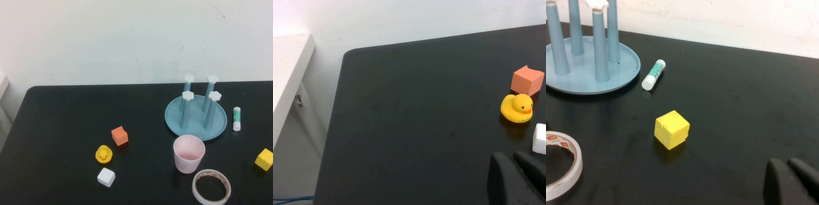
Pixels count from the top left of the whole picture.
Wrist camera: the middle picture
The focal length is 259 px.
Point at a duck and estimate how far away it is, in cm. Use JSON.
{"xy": [517, 108], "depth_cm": 43.1}
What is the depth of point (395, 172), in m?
0.384
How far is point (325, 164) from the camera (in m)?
0.407
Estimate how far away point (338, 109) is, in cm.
51.2
